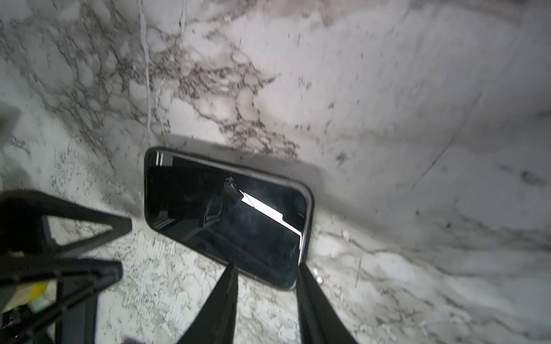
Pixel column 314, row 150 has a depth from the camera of 12.9 centimetres.
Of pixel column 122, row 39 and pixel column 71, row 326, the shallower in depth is pixel column 122, row 39.
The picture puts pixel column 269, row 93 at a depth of 13.7 centimetres.
